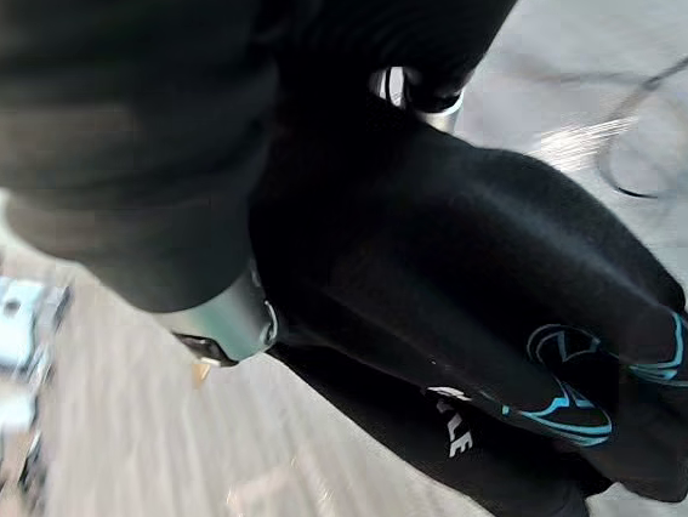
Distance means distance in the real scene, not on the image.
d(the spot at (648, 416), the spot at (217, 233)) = 11 cm
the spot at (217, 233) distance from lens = 7 cm
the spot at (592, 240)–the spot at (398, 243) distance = 5 cm
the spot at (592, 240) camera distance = 9 cm
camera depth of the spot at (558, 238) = 8 cm
